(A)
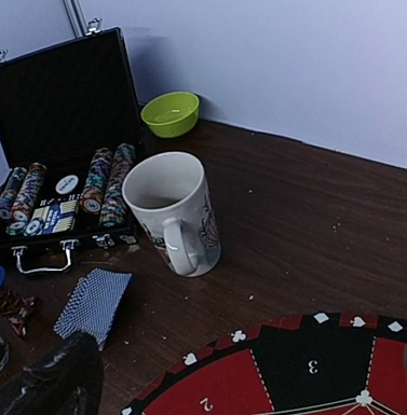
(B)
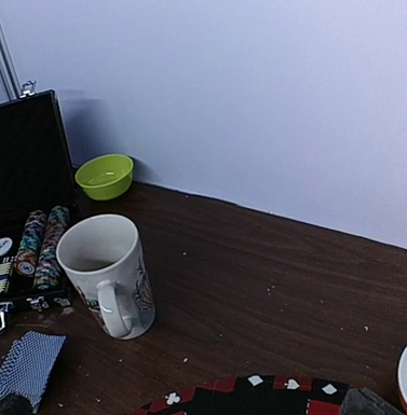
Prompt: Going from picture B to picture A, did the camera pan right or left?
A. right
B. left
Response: B

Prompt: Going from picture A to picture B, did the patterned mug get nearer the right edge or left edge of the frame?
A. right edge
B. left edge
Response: B

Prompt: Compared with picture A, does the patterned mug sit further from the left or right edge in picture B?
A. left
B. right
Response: B

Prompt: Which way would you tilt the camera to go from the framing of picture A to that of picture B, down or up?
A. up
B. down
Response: A

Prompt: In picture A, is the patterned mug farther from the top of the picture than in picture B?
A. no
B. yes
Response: A

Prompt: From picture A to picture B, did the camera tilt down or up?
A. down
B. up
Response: B

